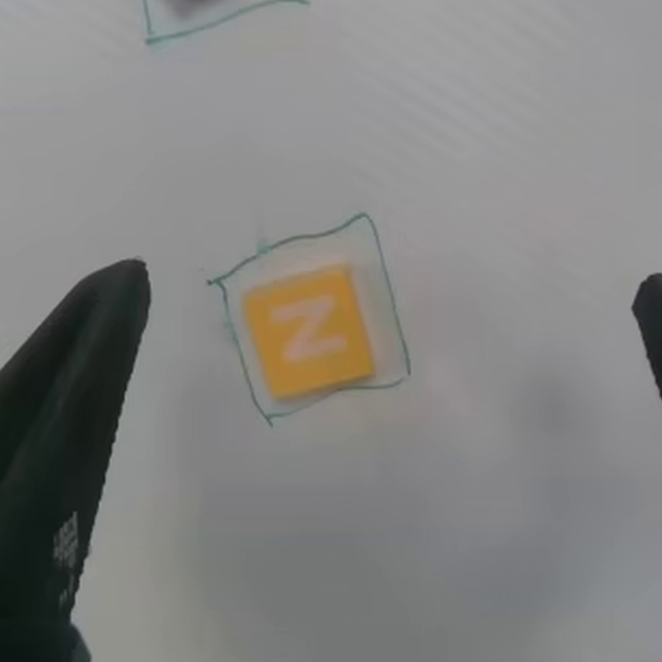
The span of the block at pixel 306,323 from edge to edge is 3.3 cm.
